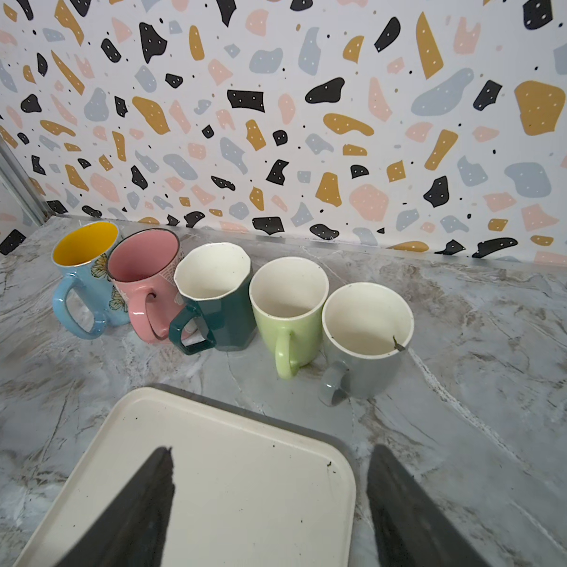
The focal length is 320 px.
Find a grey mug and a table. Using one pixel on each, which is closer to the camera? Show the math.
Grey mug: at (364, 363), depth ≈ 26.8 cm
Table: at (560, 392), depth ≈ 32.5 cm
Compare the depths: 26.8 < 32.5
Closer: grey mug
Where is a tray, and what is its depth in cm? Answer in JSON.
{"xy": [217, 506], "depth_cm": 29.4}
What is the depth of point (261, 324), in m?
0.326
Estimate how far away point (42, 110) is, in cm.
54.5
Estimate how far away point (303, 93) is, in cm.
41.1
